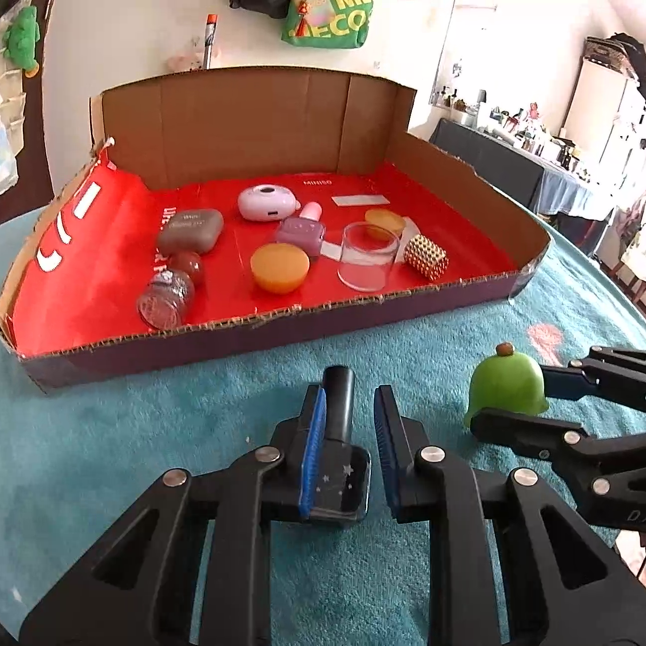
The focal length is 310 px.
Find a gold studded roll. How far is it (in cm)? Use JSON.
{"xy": [426, 256], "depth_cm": 22.4}
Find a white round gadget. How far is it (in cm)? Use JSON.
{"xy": [266, 202], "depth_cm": 24.0}
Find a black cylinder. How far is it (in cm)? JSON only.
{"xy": [338, 377], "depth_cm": 14.4}
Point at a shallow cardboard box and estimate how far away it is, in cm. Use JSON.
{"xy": [235, 122], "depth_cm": 27.1}
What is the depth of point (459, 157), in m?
1.255
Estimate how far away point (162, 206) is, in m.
0.259
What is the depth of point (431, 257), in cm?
22.2
